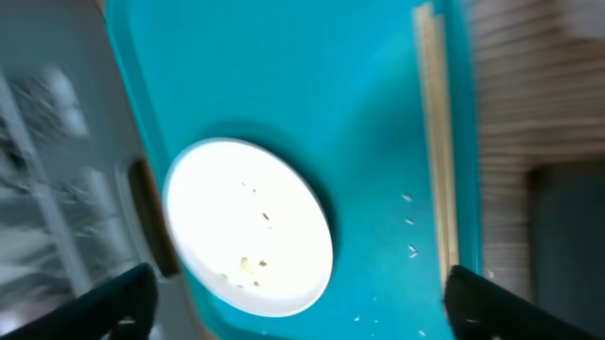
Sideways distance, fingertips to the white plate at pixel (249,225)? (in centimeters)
Left by 5.3 centimeters

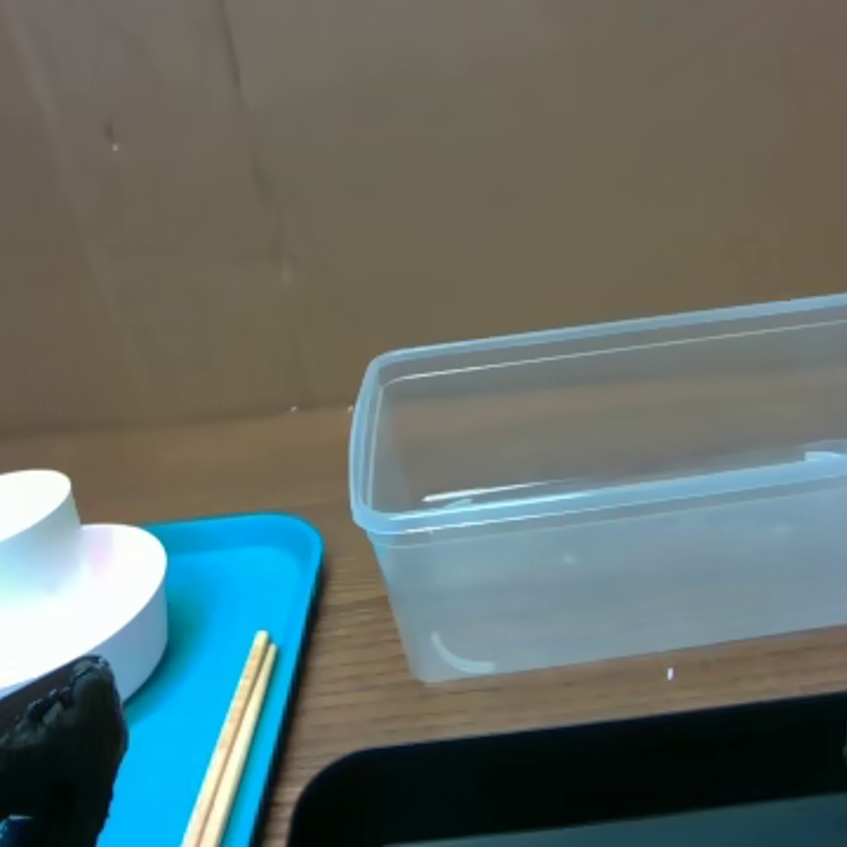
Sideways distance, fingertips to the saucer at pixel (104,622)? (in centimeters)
Left by 17.8 centimeters

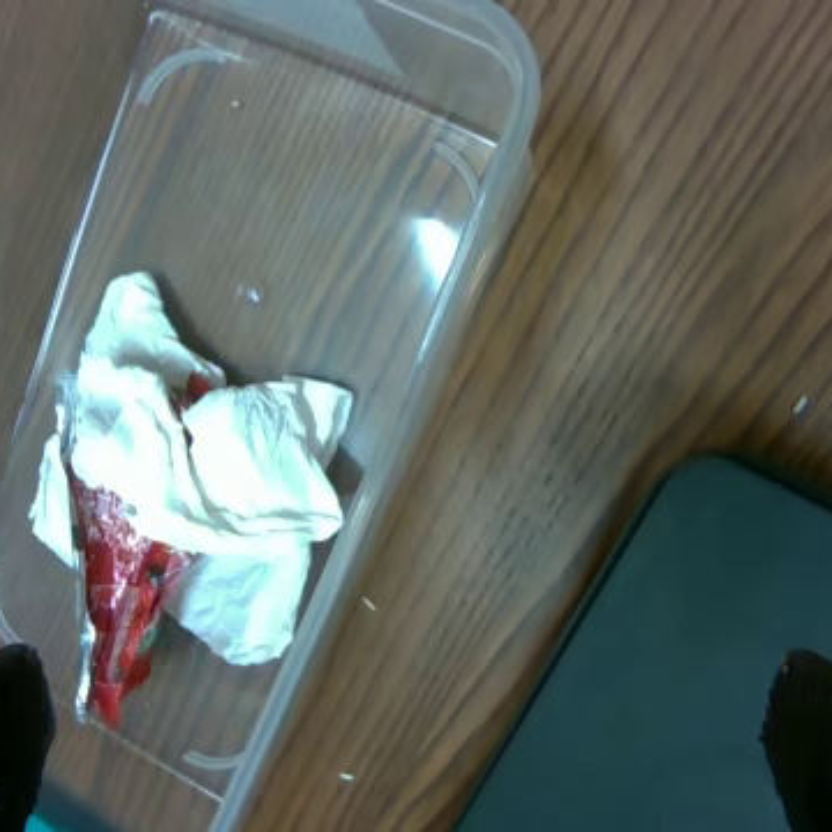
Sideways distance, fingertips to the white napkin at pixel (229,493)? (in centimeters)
Left by 6.1 centimeters

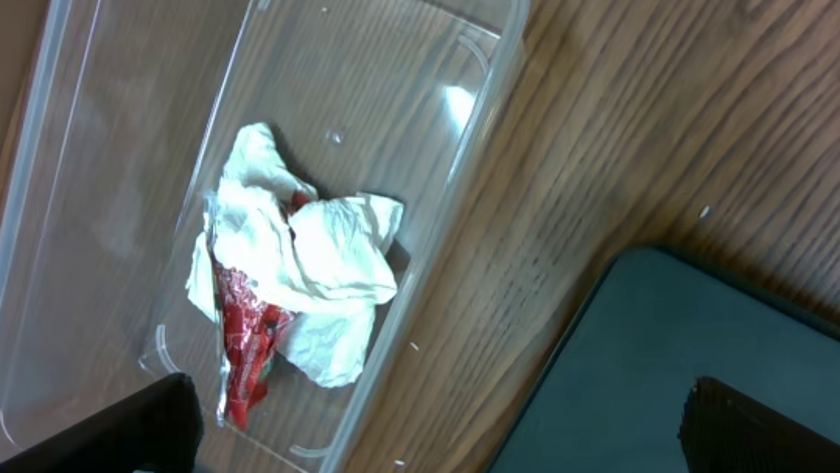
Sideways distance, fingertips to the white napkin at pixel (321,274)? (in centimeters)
Left by 6.2 centimeters

